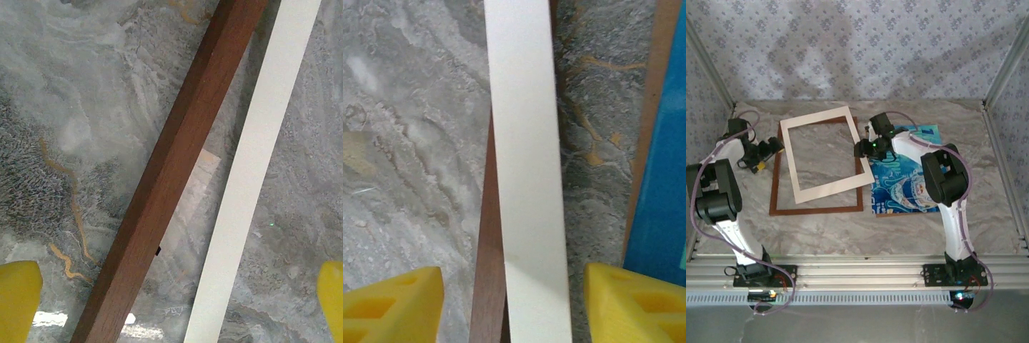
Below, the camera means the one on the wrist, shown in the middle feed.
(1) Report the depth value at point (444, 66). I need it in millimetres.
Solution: 130 millimetres.
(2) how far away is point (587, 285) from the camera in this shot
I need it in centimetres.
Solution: 8.8 centimetres.
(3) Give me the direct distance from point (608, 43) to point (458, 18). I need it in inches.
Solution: 2.7 inches.
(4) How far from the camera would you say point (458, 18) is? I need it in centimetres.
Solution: 12.4 centimetres.
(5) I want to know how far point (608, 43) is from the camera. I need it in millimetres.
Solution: 95 millimetres.
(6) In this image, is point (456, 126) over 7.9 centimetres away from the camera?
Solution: Yep.
